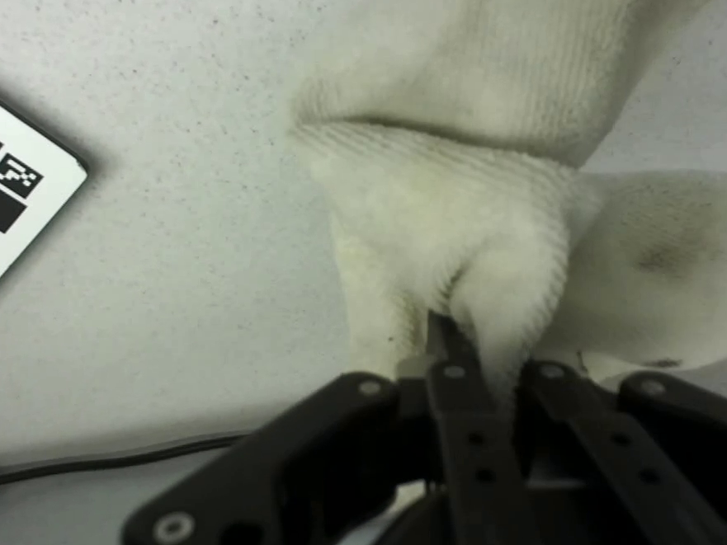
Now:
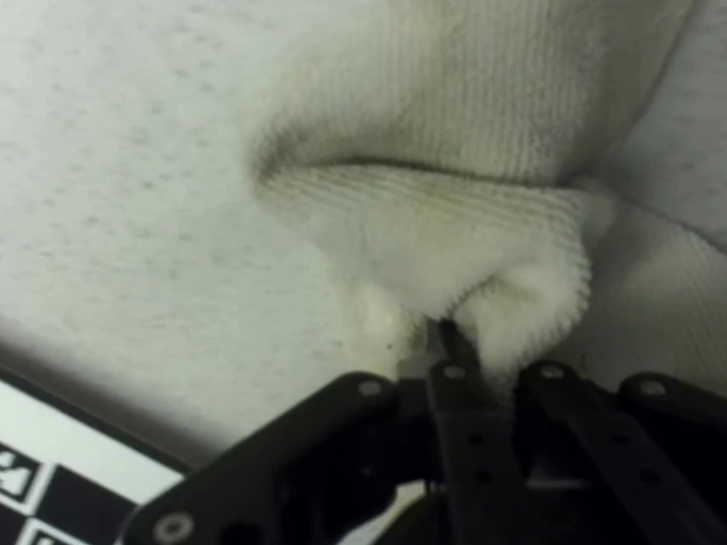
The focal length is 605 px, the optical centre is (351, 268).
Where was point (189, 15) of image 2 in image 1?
out of view
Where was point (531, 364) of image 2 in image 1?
on the gripper
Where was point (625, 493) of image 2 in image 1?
on the gripper
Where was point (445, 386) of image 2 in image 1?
on the gripper
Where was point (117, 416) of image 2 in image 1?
out of view
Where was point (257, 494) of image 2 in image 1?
on the gripper
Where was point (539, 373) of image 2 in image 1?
on the gripper
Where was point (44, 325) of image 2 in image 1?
out of view
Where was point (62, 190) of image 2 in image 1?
out of view
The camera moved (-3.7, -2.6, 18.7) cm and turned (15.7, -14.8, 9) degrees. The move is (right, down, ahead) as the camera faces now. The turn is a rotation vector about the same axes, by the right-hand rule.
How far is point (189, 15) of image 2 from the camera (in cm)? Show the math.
Same point in image 1: out of view, so can't triangulate
Depth by eye ≈ 15.1 cm
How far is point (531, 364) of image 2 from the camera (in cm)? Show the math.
Same point in image 1: it moves with the camera, so can't triangulate
Depth by eye ≈ 13.3 cm
